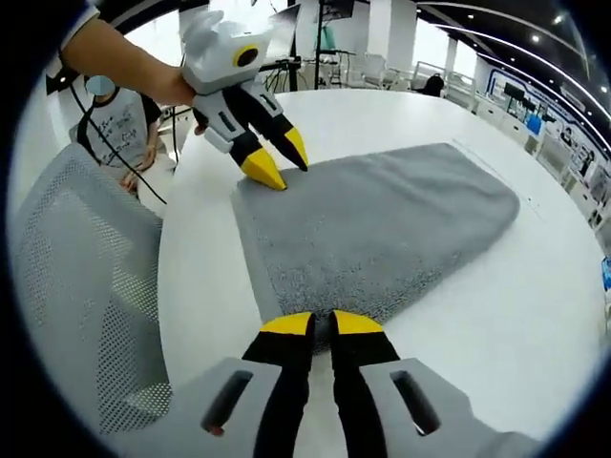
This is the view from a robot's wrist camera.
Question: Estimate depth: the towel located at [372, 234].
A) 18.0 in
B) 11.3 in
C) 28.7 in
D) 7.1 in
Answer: D)

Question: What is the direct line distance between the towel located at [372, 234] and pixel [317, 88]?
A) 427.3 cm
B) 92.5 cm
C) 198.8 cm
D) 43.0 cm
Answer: C)

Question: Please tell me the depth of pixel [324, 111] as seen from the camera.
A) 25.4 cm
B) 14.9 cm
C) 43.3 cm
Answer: C)

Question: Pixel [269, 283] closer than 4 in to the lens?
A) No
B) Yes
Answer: A)

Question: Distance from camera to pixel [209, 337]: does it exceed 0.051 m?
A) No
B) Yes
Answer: B)

